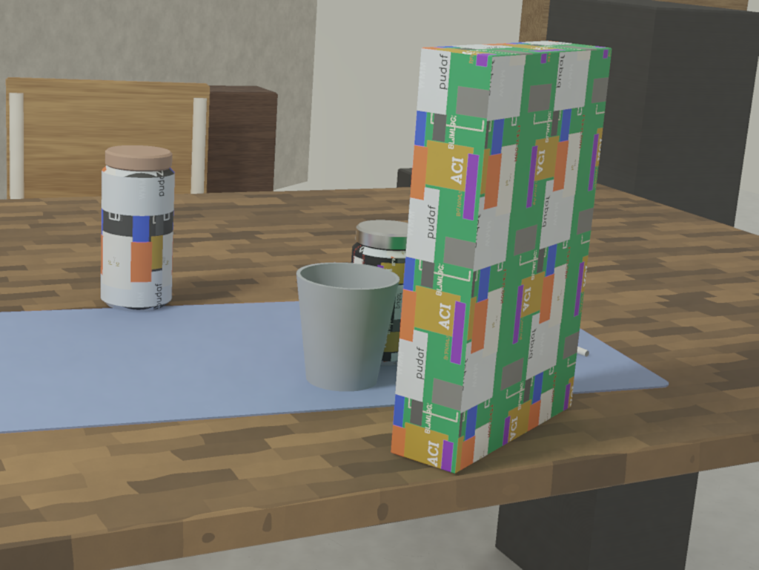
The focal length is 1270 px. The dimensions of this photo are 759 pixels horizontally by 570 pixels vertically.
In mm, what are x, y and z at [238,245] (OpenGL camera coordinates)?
(-169, 47, -1513)

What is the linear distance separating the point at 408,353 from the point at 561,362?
0.548 ft

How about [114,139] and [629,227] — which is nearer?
[629,227]

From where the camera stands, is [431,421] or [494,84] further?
[431,421]

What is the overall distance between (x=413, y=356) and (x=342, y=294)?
5.19 inches

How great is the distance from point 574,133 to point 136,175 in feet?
1.448

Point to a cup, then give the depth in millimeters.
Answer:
(345, 323), 1019 millimeters

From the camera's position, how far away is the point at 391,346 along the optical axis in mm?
1104

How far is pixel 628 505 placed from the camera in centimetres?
229.7

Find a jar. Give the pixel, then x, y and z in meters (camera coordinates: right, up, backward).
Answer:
(137, 228), at (-0.228, 0.053, -1.193)

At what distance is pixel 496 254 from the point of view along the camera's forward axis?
2.885 ft

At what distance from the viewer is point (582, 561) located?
2.307 metres

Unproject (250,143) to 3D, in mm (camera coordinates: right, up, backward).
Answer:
(-305, 333, -2992)

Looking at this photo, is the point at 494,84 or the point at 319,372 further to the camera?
the point at 319,372

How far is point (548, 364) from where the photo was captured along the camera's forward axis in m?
0.990

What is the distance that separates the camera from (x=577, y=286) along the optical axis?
1.006m

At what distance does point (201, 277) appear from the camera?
1360mm

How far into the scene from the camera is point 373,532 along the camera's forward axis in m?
2.605

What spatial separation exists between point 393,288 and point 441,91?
23.0 cm
